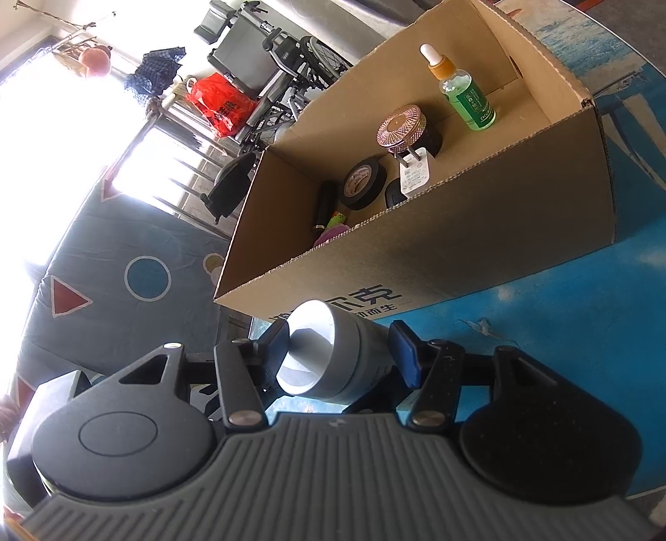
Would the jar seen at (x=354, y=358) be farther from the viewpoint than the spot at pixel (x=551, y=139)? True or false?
true
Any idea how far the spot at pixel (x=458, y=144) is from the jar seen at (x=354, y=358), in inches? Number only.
9.9
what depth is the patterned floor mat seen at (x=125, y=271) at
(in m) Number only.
1.173
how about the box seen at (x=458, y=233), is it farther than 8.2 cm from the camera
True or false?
true
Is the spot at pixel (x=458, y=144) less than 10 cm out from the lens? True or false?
false
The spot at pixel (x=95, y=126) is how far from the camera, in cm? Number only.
143.9
